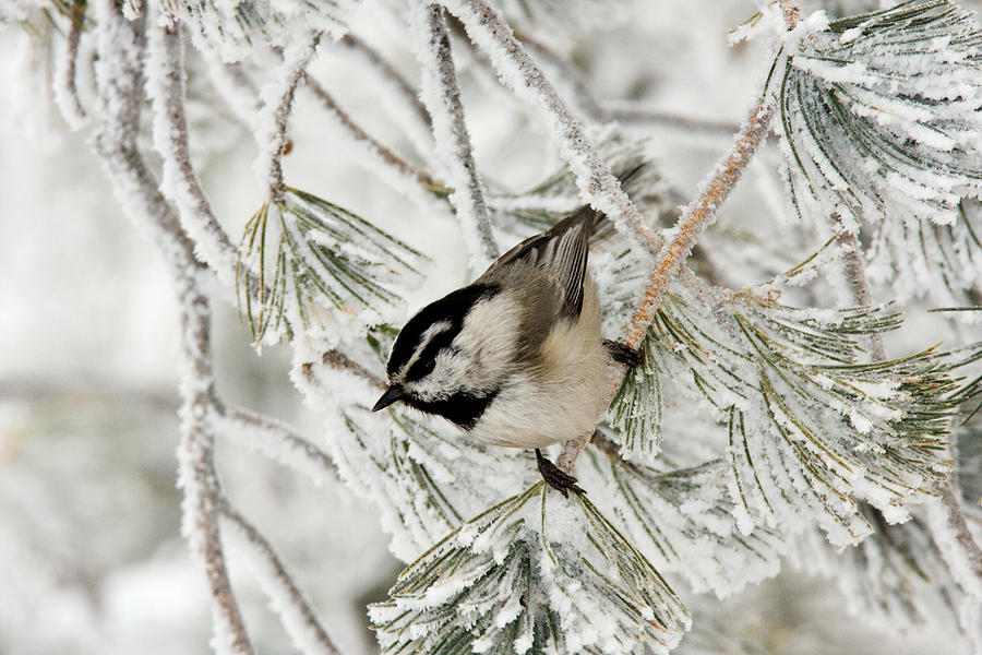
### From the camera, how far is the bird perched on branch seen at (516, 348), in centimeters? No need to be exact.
I'd estimate 34 centimeters.

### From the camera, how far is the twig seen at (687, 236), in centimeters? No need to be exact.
I'd estimate 28 centimeters.

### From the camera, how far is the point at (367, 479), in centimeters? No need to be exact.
I'd estimate 32 centimeters.

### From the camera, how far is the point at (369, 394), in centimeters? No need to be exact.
I'd estimate 32 centimeters.

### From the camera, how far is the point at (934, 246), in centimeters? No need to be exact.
I'd estimate 33 centimeters.

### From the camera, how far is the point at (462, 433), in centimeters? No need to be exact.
I'd estimate 33 centimeters.

